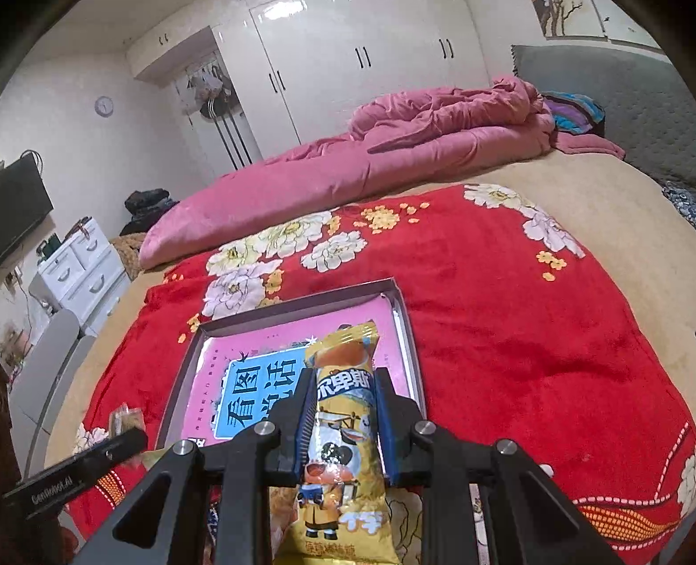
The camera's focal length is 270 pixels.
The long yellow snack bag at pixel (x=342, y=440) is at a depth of 79 millimetres.
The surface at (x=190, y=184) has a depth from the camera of 2600 millimetres.
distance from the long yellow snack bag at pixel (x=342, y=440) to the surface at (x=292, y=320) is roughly 297 millimetres
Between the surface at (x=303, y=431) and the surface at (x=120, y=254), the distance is 1873 millimetres.
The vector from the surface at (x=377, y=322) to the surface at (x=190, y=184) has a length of 3162 millimetres.
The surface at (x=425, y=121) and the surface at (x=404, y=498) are 777 millimetres apart.
